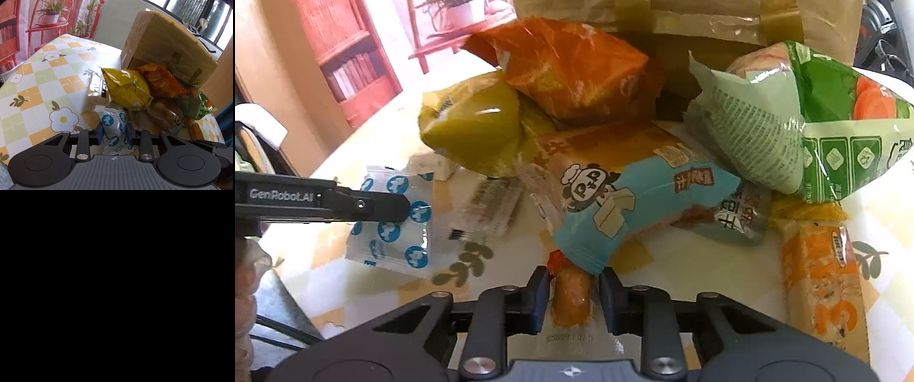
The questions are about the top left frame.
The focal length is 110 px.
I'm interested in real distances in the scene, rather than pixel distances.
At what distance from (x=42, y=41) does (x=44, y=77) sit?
694 millimetres

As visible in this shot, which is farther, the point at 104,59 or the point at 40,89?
the point at 104,59

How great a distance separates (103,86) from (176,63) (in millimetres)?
189

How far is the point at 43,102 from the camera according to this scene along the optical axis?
0.166m

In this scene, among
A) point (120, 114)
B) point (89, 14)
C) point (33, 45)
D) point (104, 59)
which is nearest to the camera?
point (120, 114)

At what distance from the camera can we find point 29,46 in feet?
1.769

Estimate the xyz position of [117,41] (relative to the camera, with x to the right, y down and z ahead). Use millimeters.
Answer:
(40, -845, 1467)

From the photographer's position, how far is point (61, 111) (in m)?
0.169

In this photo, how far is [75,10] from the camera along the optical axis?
690 millimetres

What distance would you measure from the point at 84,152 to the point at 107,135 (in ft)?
0.203

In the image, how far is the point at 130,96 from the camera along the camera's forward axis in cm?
17.8

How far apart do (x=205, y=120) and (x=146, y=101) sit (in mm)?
373

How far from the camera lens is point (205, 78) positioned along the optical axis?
25.1 cm

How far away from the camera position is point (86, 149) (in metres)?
0.068

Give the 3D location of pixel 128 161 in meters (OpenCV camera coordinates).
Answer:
(0.008, 0.037, 0.056)

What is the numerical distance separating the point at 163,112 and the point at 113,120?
135 mm

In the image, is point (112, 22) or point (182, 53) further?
point (112, 22)

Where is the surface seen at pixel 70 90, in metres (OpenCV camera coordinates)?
(-0.089, -0.016, 0.206)

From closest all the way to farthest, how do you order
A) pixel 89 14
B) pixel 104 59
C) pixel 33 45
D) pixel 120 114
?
pixel 120 114 < pixel 104 59 < pixel 33 45 < pixel 89 14

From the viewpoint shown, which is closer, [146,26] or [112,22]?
[146,26]

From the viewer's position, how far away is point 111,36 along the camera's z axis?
4.662ft

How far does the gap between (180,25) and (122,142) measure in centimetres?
25.6

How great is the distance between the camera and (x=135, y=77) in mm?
191
